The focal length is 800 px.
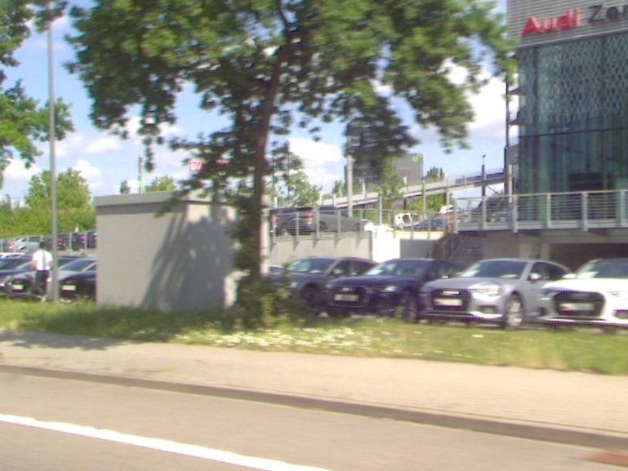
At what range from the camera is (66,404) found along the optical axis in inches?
357

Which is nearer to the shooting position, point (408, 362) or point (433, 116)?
point (408, 362)

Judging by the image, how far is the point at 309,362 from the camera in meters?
10.9

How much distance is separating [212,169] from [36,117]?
15.4 metres

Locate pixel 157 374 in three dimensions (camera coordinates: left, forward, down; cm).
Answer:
(197, 1058, 172)

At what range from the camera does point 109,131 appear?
12937 mm

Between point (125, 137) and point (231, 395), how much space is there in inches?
220

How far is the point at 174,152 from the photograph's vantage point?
48.3ft

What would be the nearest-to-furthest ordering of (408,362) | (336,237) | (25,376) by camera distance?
(408,362)
(25,376)
(336,237)

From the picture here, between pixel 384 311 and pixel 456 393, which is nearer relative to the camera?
pixel 456 393

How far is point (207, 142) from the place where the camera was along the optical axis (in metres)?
14.5

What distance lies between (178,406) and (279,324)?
561cm

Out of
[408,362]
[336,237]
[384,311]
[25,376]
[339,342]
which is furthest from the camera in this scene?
[336,237]

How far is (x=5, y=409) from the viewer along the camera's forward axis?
8835 millimetres

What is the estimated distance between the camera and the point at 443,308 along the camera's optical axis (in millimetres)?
14955

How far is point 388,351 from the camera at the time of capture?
11.2 meters

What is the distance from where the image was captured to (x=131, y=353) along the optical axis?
12.5 m

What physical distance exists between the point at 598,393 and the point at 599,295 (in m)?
5.25

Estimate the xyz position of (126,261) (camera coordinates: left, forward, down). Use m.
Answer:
(4.51, 20.41, 0.63)

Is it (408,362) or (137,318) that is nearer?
(408,362)

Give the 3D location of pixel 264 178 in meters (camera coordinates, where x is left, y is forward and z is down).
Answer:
(0.84, 14.39, -0.97)

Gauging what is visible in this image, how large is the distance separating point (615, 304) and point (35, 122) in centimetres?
2103

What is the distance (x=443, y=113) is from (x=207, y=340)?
5250 mm
